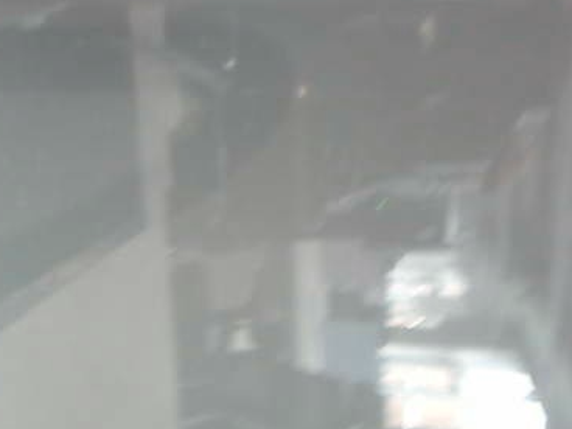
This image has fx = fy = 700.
From this vantage point, how far off is the point at 355,162 in centimetres? A rough figure will do. Tell me briefly. -> Roughly 32 cm from the viewpoint.
Is the point at 316,20 less than 20 cm away from where the picture was taken? -> No
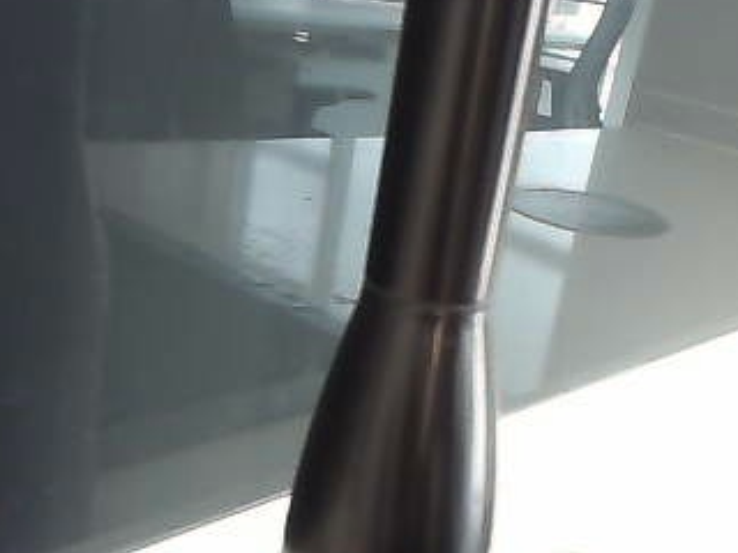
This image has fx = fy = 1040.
From this vantage point, how far off is the point at 114,422 in centimetres? A rough figure will do. Tell me briefly. -> Roughly 25 cm from the viewpoint.
Is the point at 478,31 less than 7 cm away from where the picture was taken? -> No
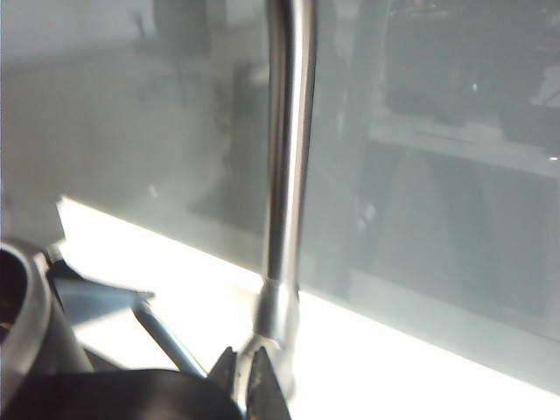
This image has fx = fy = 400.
From this vantage point, how far off is the faucet pipe at 288,157 in centimetres? A rough figure will do. Tell me briefly. -> Roughly 25 cm from the viewpoint.
Is the point at 517,258 less than 20 cm away from where the picture was taken? -> No
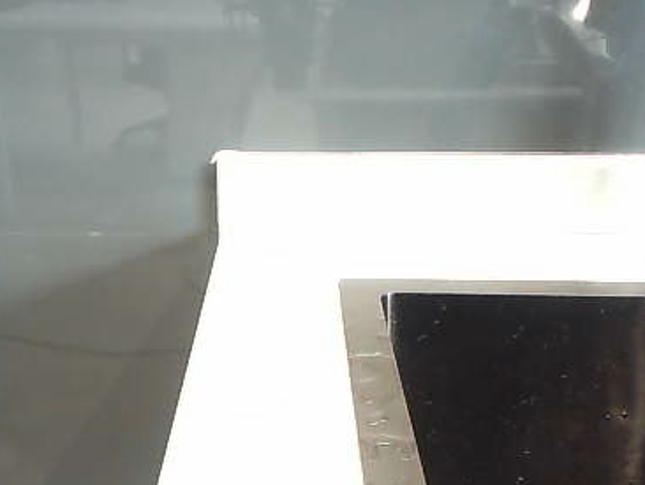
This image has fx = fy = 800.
From this vantage point, how far off is the point at 422,11 in centimetres? A rough figure will do. Tell me briefly. -> Roughly 60 cm from the viewpoint.
Is the sink at 587,432 less than 30 cm away from where the picture was taken? -> No
